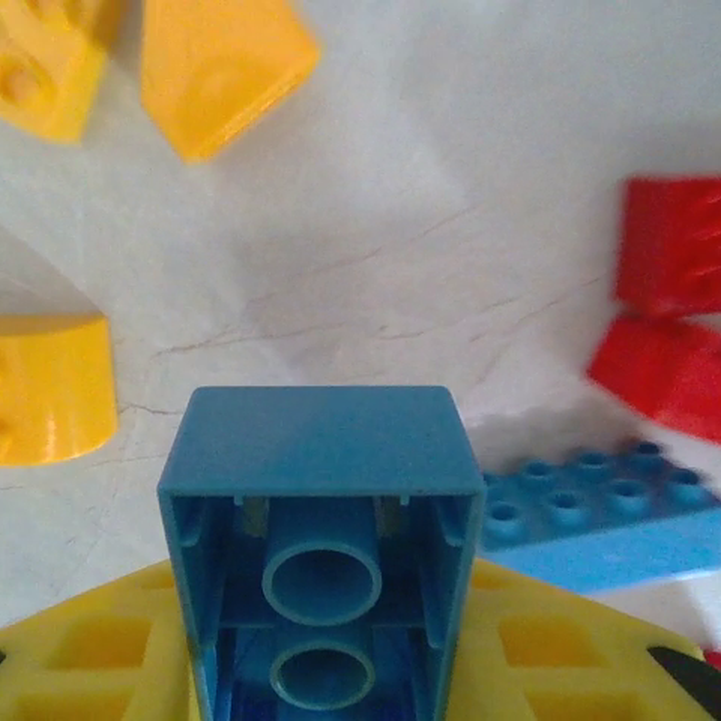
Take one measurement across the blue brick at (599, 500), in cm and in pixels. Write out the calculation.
Actual span ≈ 3.7 cm
Edges: (592, 452), (614, 588)
Span in the image = √((614 - 592)² + (588 - 452)²) = 138 px
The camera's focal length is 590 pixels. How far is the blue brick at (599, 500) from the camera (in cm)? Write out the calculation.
Distance from the camera = focal length · actual span / span in the image = 590 · 3.7 / 138 = 15.8 cm
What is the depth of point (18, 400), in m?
0.13
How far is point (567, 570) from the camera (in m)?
0.14
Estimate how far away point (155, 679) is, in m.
0.06
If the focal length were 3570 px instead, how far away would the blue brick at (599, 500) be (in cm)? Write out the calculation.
Distance from the camera = focal length · actual span / span in the image = 3570 · 3.7 / 138 = 95.7 cm
